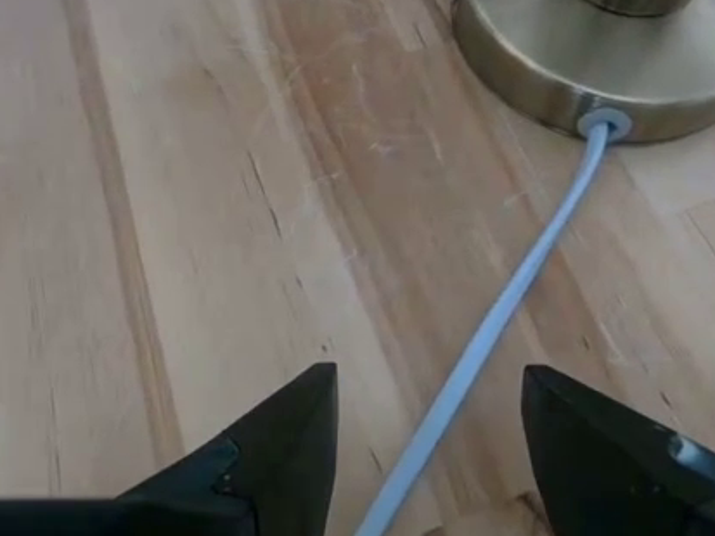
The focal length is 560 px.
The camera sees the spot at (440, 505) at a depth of 11.7 centimetres.
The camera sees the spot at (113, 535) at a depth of 3.4 centimetres.
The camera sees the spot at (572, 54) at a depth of 14.7 centimetres.
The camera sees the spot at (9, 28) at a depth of 17.8 centimetres.
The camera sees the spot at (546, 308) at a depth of 13.3 centimetres.
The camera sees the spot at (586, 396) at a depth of 8.7 centimetres.
